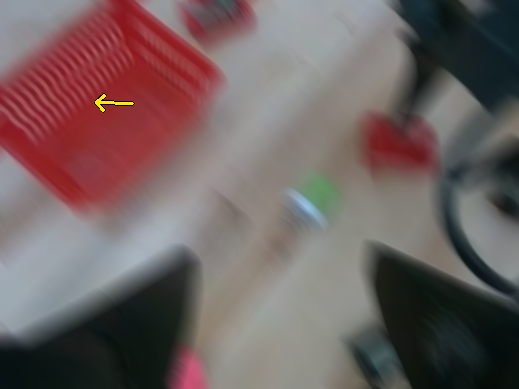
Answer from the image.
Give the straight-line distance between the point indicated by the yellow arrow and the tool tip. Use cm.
~28.7 cm
